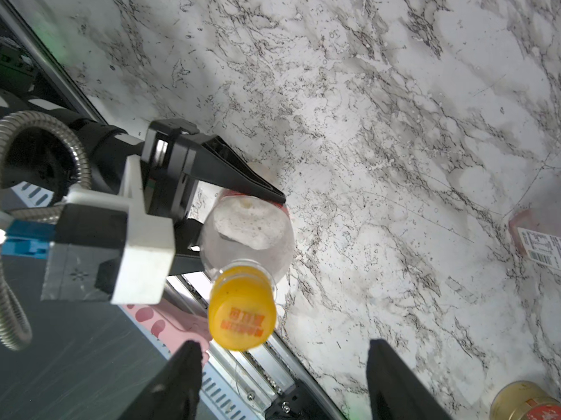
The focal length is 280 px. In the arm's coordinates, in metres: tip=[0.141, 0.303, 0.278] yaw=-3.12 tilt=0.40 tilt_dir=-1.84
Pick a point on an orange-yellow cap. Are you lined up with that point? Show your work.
Orange-yellow cap: pixel (242, 309)
Where the gripper would land: (283, 319)
Gap right in the image ≈ -0.018 m
Gap up in the image ≈ 0.006 m
Image right, in the arm's axes = (cos(yaw), sin(yaw)) = (cos(-3.12), sin(-3.12)) = (-1.000, -0.022)
Image up, in the arm's axes = (-sin(yaw), cos(yaw)) = (0.022, -1.000)
Move = gap right * image right + gap up * image up = -0.018 * (-1.000, -0.022) + 0.006 * (0.022, -1.000) = (0.018, -0.006) m
Target = tip + move = (0.141, 0.303) + (0.018, -0.006) = (0.159, 0.297) m
Distance to move = sqrt(0.018^2 + (-0.006)^2) = 0.019 m
Lined up (within 0.02 m)? 0.019 < 0.02, so yes
